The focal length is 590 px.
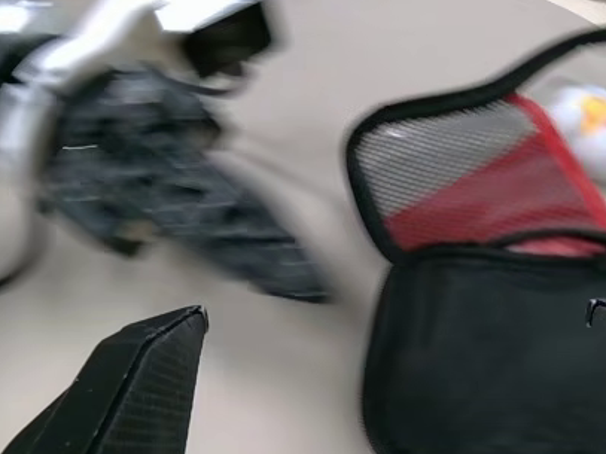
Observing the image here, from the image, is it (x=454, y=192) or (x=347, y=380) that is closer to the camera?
(x=347, y=380)

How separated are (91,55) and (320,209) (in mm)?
140

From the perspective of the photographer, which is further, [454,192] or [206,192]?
[454,192]

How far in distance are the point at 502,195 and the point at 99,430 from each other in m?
0.292

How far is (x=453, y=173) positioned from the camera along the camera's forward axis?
13.28 inches

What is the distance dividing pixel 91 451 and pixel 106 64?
0.193 meters

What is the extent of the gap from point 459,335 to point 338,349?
0.175 ft

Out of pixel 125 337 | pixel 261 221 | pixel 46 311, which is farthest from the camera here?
pixel 46 311

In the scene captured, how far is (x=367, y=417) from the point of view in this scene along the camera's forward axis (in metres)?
0.223

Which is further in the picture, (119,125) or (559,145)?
(559,145)

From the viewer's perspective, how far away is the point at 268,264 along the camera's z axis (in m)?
0.199

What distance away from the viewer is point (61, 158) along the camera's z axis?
22.8 cm

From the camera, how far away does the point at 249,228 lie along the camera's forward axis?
19.9 cm

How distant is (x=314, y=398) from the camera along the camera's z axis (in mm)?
234

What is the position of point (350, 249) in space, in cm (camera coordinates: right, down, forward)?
(2.5, 1.2, 29.9)

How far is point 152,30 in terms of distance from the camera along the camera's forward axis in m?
0.240

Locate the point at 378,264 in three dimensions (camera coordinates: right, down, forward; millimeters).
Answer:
(38, 19, 292)

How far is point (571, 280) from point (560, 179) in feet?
0.239

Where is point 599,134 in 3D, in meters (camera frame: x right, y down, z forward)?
(0.173, -0.054, 0.338)

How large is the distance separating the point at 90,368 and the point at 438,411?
0.178 m

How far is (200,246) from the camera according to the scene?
206 mm

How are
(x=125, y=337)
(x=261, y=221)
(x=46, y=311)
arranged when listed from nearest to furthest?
(x=125, y=337)
(x=261, y=221)
(x=46, y=311)

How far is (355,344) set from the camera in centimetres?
25.5
